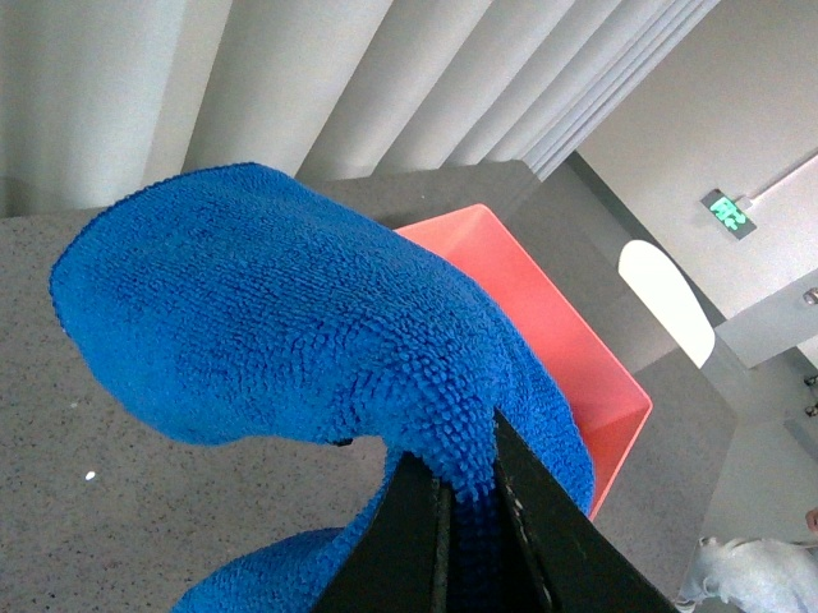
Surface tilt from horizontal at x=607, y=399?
87 degrees
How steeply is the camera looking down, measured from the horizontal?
41 degrees
